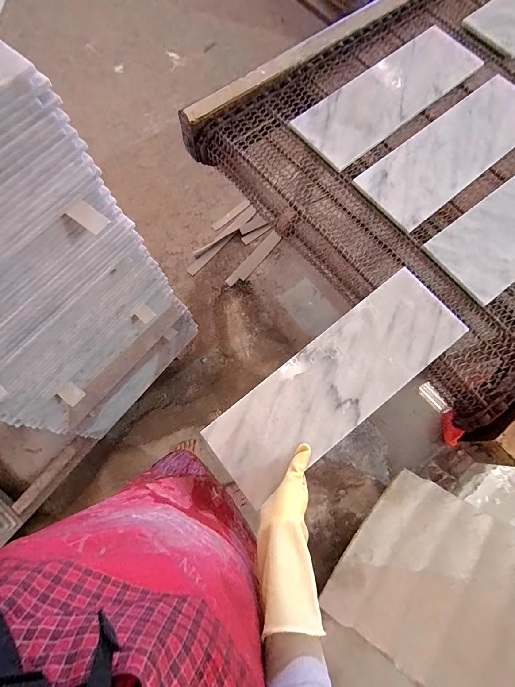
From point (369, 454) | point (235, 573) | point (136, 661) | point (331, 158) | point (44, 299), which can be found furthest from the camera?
point (369, 454)

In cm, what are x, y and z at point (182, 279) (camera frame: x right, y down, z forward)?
(-35.5, -29.9, 149.1)

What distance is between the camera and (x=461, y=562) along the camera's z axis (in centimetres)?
108.2

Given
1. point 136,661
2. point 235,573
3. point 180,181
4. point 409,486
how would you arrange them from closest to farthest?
point 136,661 → point 235,573 → point 409,486 → point 180,181

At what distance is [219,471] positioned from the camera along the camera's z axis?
124.4 cm

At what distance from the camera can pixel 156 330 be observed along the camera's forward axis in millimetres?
965

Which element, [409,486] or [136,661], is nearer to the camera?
[136,661]

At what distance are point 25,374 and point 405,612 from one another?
1.353 metres

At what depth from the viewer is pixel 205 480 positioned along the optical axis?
63.3 centimetres

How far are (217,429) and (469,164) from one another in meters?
0.753

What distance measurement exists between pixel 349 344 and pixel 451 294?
22.8 centimetres

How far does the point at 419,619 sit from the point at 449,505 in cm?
39.1

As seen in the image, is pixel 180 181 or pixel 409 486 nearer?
pixel 409 486

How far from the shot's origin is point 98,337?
77.7 cm

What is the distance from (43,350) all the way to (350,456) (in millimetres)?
1120

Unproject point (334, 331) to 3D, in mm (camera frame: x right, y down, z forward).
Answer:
(138, -22, 567)

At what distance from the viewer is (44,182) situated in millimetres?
492

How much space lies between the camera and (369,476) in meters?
1.275

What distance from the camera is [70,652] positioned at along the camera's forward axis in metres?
0.174

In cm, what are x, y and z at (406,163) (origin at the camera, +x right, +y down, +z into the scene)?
(32.0, -38.6, 68.0)

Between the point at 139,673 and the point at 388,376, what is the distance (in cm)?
49.5

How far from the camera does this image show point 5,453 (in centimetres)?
119.6

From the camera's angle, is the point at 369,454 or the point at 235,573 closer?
the point at 235,573
